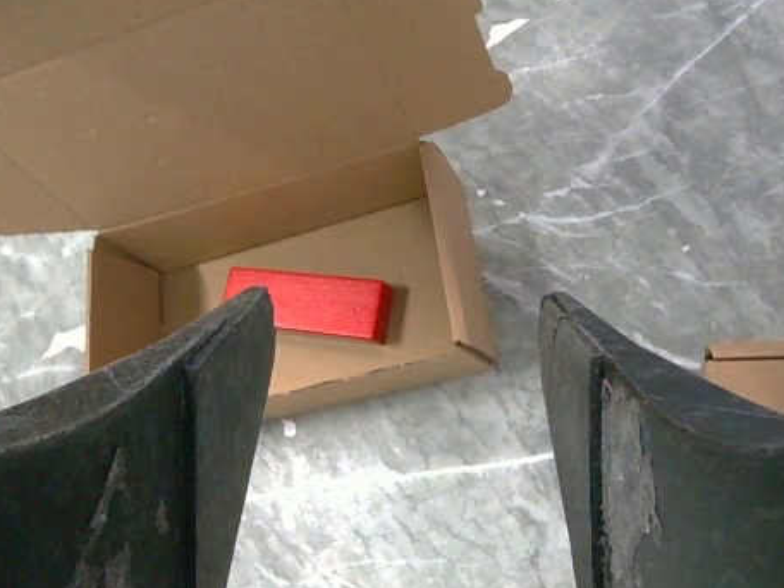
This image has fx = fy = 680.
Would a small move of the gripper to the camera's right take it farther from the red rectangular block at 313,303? yes
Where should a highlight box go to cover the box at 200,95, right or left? left
